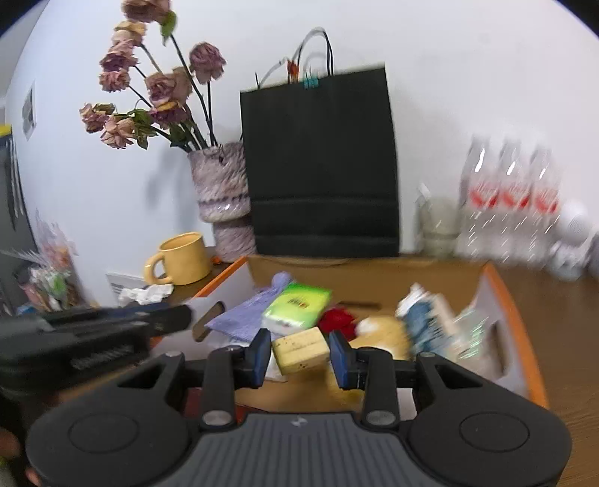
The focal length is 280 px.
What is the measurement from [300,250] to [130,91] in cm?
72.2

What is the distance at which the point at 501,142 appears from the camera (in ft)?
1.158

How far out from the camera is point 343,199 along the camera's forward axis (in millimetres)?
412

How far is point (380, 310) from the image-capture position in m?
0.351

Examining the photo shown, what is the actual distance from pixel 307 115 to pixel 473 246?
357 millimetres

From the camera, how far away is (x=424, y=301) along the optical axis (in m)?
0.228

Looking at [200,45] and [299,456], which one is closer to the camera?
[299,456]

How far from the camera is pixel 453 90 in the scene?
1.150ft

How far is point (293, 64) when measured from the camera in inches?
14.81

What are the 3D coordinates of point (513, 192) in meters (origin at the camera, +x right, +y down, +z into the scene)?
(0.345, -0.126, 0.342)

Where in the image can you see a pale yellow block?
(301, 350)

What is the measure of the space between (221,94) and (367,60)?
1.061ft

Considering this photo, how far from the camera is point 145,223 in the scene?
80.6cm

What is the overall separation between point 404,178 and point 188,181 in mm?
523

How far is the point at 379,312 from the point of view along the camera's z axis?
347 millimetres

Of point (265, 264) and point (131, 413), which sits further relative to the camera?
point (265, 264)

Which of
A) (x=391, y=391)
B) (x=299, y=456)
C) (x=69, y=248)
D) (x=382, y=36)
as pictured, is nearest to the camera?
(x=299, y=456)

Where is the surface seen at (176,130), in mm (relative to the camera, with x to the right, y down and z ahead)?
(-245, -275, 461)
